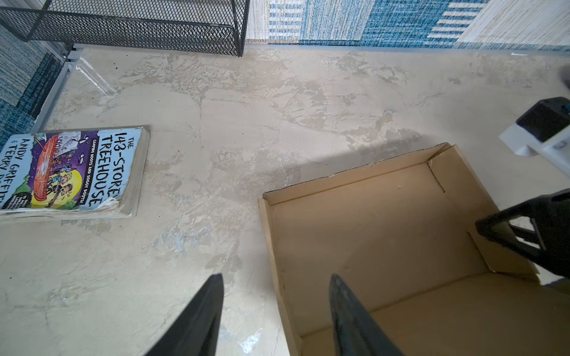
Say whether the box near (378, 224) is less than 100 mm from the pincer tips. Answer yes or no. No.
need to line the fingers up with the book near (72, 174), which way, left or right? The book near (72, 174)? left.
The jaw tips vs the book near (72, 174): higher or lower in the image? In the image, the jaw tips appear lower than the book near (72, 174).
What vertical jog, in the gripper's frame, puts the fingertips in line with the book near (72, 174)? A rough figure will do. Move 4 cm down.
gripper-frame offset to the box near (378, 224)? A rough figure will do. Move the gripper 15 cm right, 10 cm down and 16 cm forward.
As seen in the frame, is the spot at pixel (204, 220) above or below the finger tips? In the frame, the spot at pixel (204, 220) is above the finger tips.
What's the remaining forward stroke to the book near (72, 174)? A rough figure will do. Around 19 cm forward.
